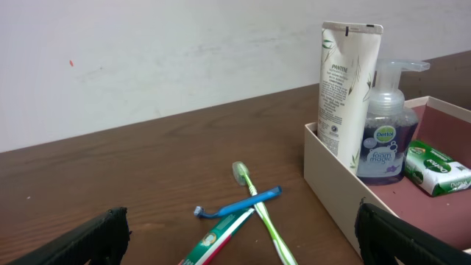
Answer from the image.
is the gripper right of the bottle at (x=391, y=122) No.
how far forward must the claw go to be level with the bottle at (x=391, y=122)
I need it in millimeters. Around 181 millimeters.
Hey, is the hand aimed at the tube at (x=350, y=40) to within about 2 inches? No.
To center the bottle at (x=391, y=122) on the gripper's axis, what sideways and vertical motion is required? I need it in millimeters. 178 millimeters to the right / 37 millimeters down.
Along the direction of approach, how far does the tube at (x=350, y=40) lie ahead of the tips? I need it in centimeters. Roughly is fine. Around 17 centimeters.
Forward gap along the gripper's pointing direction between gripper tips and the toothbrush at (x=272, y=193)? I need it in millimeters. Around 178 millimeters.
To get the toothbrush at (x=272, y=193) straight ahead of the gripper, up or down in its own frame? Down.
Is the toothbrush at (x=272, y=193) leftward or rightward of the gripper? Right.
